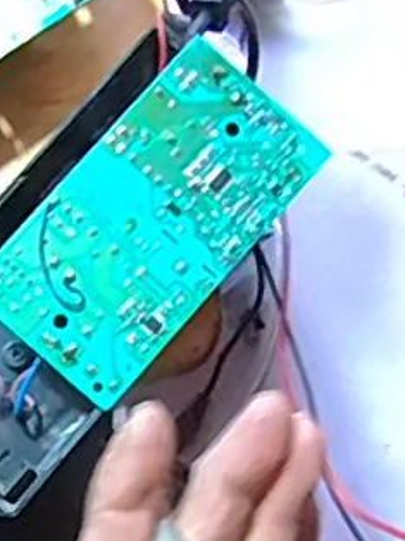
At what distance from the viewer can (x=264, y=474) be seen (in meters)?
0.276

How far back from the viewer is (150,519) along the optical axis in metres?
0.265

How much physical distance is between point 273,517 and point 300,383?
23.61 inches

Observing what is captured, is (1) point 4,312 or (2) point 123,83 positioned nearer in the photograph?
(1) point 4,312

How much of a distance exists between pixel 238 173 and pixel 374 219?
58.7cm

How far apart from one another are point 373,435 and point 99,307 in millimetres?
581

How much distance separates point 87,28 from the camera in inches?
16.49

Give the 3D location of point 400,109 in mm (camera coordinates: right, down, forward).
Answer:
(201, -163, 1033)

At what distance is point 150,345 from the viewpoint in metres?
0.354

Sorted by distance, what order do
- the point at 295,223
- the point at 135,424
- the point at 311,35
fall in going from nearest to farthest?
the point at 135,424 < the point at 295,223 < the point at 311,35

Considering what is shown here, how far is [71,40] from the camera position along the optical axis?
417 millimetres

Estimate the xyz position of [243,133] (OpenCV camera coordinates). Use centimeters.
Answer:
(1.5, -5.0, 36.7)

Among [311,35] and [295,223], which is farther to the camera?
[311,35]

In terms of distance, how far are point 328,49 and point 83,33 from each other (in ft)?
2.119

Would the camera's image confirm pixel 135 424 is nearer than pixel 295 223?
Yes

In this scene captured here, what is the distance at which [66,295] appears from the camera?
35.3 centimetres

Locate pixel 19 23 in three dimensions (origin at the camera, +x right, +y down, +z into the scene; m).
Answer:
(-0.070, -0.094, 0.380)

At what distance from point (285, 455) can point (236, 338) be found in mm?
643

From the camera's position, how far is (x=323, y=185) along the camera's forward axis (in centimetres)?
91.9

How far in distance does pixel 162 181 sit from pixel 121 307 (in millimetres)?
48

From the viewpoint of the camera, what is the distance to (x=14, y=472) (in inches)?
14.53

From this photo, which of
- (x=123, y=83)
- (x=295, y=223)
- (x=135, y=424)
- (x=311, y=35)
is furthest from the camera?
(x=311, y=35)

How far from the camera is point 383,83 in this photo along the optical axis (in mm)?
1035
